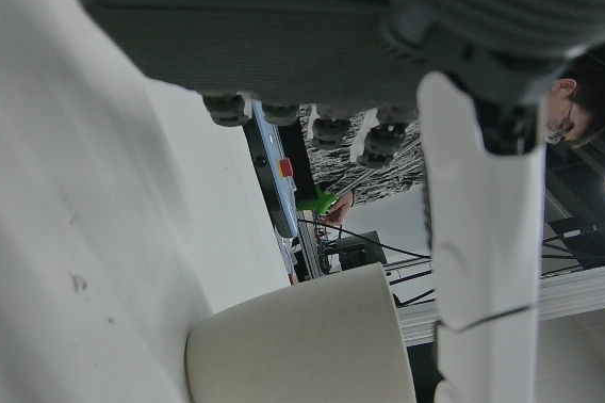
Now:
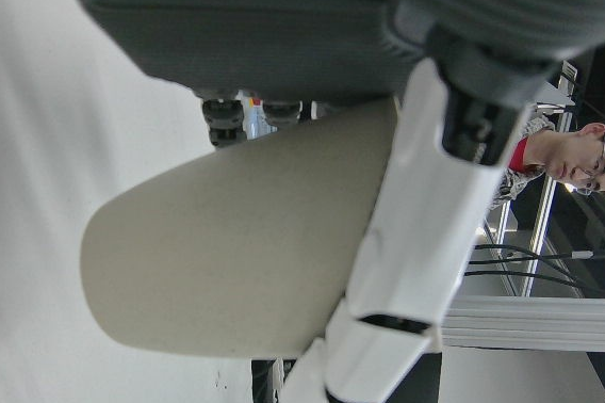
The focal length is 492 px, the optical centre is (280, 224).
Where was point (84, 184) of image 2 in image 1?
hidden
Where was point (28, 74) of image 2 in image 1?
[227, 294]
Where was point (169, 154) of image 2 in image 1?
[263, 266]
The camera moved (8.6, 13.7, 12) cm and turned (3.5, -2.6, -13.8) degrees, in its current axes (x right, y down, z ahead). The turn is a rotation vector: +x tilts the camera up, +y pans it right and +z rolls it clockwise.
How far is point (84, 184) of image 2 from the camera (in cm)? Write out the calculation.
In image 1: hidden, so can't triangulate
Estimated depth ≈ 28.9 cm
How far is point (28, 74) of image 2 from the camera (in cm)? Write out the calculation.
In image 1: (227, 294)
Lens distortion: small
Without the rotation = (227, 294) rotated by (-3.5, 2.6, 13.8) degrees = (230, 312)
Parallax in y = 312 - 74 = 238 px
Pixels from centre = 312 - 224 = 88 px
Depth = (focal length · move down - pixels from centre · move ahead) / parallax = (492 · 13.7 - 88 · 12) / 238 = (6740.4 - 1056) / 238 = 5684.4 / 238 = 23.9 cm
